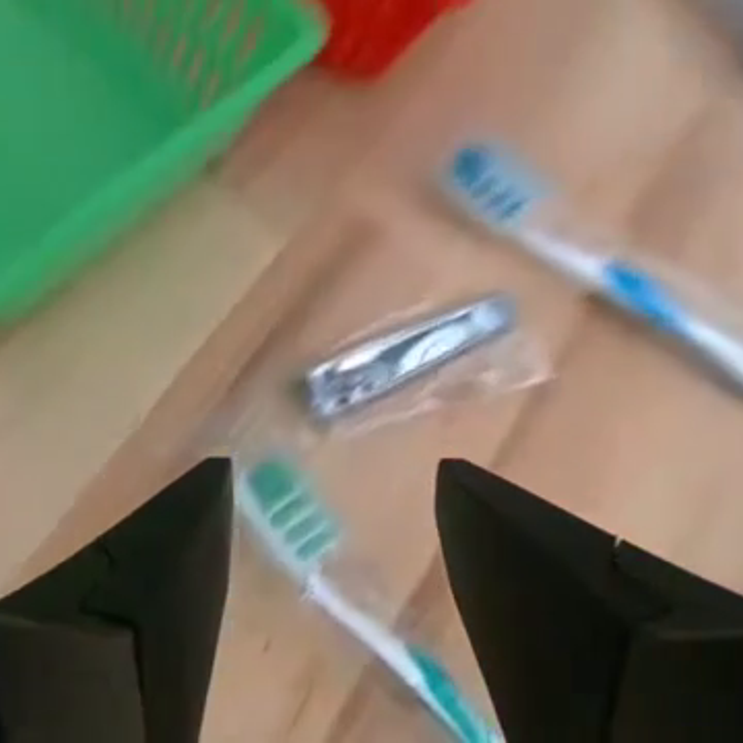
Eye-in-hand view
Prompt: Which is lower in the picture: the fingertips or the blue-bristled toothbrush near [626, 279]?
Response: the fingertips

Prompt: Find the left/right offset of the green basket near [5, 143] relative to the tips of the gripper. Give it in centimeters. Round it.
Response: left by 9 cm

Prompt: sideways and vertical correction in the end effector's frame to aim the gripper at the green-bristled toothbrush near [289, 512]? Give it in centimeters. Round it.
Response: left by 1 cm; down by 5 cm

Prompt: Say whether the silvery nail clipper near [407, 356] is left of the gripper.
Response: no

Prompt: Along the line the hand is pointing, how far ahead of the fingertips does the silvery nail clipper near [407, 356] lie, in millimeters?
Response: 99 mm

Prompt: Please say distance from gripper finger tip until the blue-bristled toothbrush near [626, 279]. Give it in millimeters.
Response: 167 mm

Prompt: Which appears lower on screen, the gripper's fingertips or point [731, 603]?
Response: point [731, 603]

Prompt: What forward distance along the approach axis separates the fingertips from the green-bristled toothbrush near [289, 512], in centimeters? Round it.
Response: 7 cm

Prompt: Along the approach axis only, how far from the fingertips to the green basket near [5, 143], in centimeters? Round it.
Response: 10 cm

